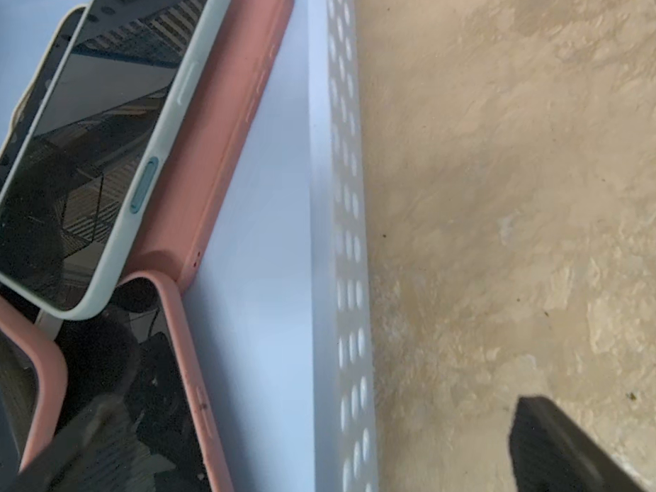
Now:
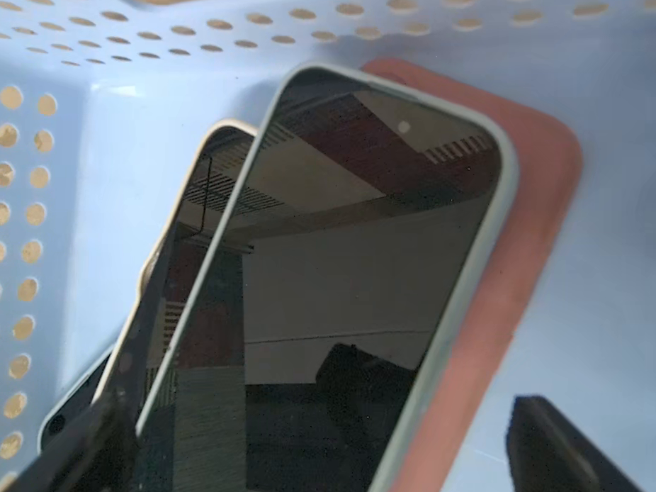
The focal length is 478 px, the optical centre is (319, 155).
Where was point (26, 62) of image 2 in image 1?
out of view
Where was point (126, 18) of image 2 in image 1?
out of view
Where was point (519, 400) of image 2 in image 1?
on the gripper
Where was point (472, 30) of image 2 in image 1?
out of view
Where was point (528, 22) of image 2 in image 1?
out of view
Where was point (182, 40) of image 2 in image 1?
out of view
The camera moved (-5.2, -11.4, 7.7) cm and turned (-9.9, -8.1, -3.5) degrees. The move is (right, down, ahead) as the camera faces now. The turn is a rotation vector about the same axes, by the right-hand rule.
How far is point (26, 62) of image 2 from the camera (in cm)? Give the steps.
Match in image 1: out of view, so can't triangulate
Depth ≈ 20.0 cm
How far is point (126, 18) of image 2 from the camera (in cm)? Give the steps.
Match in image 1: out of view, so can't triangulate
Depth ≈ 15.5 cm
